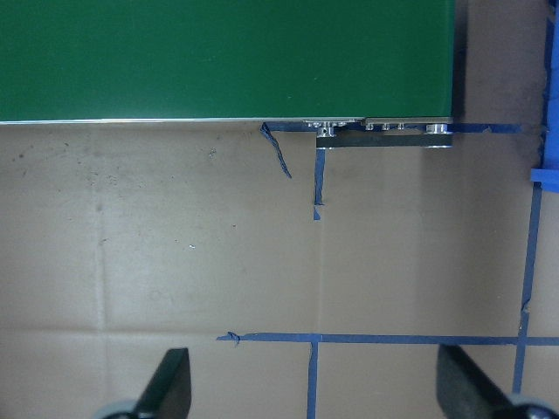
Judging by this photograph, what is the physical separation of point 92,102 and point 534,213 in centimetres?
46.7

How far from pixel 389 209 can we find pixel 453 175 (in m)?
0.077

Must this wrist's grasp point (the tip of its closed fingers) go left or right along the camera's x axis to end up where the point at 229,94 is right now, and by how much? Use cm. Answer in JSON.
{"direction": "left", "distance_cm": 5.8}

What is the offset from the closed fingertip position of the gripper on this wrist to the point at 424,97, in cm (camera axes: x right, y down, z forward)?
(11.6, -15.8, 20.2)

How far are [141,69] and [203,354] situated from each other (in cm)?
31.7

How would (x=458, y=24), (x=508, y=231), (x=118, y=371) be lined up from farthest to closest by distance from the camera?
(x=118, y=371)
(x=508, y=231)
(x=458, y=24)

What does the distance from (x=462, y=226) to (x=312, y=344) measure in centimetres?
21.5

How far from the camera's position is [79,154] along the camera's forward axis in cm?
44.5

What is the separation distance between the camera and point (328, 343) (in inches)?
18.47

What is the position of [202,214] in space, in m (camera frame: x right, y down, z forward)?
(-0.088, 0.005, 0.452)

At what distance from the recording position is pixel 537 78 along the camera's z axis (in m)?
0.426

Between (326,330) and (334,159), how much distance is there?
0.641 feet

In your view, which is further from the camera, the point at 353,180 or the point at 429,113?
the point at 353,180

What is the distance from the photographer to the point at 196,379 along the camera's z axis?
47.8 centimetres

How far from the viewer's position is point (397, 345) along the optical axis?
468mm

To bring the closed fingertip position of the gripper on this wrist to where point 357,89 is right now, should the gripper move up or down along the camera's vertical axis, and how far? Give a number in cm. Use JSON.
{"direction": "up", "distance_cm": 16.5}

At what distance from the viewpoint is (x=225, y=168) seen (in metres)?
0.445

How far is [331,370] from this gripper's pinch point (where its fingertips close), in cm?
34.2

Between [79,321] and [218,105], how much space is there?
1.003 feet

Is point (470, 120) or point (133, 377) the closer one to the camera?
point (470, 120)

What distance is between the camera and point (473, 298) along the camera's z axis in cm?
45.9

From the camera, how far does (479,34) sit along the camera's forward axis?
1.382 ft

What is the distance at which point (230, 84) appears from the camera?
14.34 inches

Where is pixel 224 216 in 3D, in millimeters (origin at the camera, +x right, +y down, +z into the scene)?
(-64, 7, 452)

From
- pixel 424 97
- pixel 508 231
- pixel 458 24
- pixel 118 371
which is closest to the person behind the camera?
pixel 424 97

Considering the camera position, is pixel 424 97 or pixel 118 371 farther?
pixel 118 371

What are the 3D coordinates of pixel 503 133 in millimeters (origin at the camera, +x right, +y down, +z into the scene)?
(238, -81, 434)
